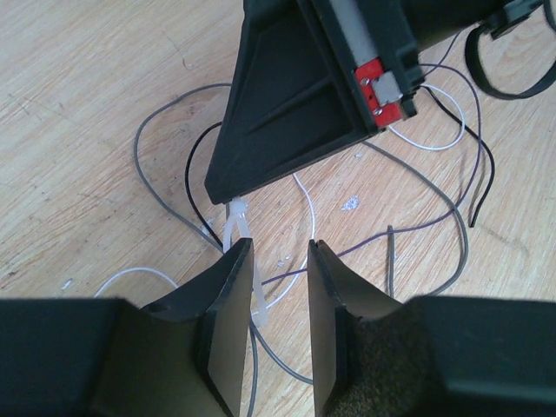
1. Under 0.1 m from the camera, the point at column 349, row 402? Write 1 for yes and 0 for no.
1
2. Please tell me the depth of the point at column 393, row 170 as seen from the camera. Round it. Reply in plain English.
In this image, the depth of the point at column 393, row 170 is roughly 0.29 m.
